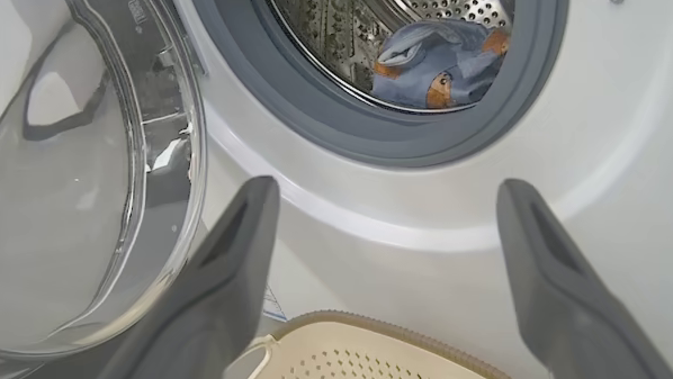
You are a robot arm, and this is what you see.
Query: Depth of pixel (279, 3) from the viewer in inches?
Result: approx. 20.9 inches
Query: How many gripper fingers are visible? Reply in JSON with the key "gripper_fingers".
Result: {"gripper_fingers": 2}
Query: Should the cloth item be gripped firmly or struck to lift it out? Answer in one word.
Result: Gripped
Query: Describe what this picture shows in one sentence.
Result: Two dark grey gripper fingers point towards an open front-loading washing machine with a blue and orange-brown cloth item in its drum and a cream perforated basket below.
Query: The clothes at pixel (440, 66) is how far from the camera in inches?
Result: approx. 20.0 inches
